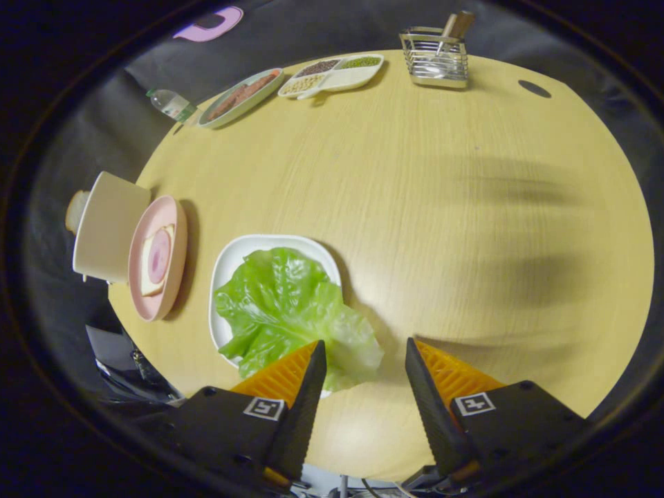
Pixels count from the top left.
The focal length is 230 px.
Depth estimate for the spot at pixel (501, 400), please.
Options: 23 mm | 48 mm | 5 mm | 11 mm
48 mm

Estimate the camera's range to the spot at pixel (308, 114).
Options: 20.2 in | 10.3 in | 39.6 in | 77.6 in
10.3 in

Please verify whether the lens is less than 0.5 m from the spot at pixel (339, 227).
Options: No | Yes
Yes

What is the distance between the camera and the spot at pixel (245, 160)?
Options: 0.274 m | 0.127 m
0.274 m

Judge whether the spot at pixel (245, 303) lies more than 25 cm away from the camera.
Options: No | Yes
No

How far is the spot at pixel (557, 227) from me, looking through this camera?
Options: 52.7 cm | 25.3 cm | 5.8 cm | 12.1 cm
12.1 cm

